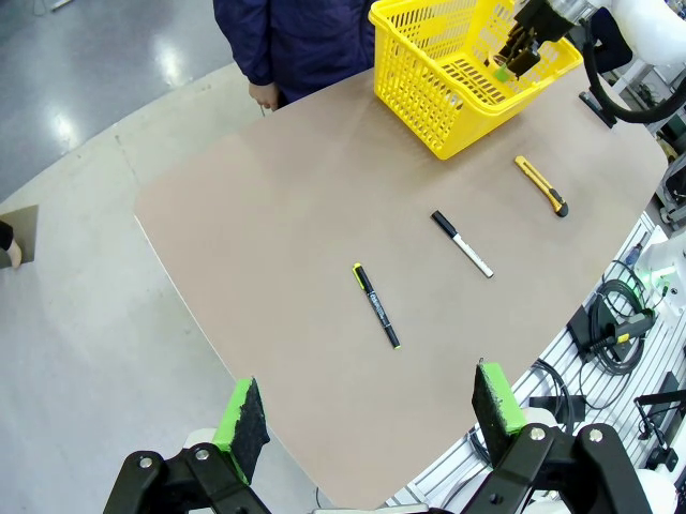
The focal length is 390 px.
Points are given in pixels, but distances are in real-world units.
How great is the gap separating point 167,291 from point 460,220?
115.6cm

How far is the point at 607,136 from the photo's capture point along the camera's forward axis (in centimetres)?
76.3

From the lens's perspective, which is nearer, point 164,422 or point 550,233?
point 550,233

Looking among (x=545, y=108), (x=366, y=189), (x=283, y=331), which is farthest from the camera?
(x=545, y=108)

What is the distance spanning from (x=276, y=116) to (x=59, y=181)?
145.0 centimetres

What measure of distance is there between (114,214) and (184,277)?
1190mm

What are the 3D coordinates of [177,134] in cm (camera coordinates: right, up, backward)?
(-75.2, 58.3, -160.8)

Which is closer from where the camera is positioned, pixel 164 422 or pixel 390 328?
pixel 390 328

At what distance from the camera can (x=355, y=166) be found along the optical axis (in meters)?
0.618

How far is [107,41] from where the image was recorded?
177.9 centimetres

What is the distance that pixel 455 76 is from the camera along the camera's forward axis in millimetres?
721

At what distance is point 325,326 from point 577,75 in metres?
0.934

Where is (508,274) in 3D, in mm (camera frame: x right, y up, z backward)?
(273, -22, -595)

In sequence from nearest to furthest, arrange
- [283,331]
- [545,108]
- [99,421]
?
[283,331], [545,108], [99,421]

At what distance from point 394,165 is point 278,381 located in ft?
1.273

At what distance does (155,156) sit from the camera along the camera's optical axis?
1553mm

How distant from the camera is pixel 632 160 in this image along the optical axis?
0.757m

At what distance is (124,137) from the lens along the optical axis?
1564 mm

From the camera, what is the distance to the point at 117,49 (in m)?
1.760

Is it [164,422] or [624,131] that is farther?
[164,422]

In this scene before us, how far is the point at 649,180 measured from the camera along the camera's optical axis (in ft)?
2.448

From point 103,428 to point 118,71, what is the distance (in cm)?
178.7

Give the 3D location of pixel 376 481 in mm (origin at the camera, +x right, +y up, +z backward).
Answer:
(48, -299, -469)
